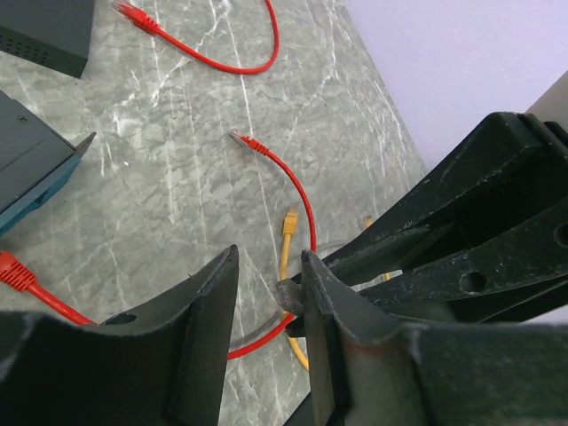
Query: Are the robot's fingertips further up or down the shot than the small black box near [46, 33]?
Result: In the shot, the robot's fingertips appear further down.
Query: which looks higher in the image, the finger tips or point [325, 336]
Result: The finger tips are higher in the image.
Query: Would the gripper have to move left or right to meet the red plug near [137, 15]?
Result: left
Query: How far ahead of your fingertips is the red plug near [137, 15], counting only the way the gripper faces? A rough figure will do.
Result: 10 in forward.
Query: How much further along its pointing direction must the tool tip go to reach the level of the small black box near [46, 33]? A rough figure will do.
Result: 7 in from the fingertips.
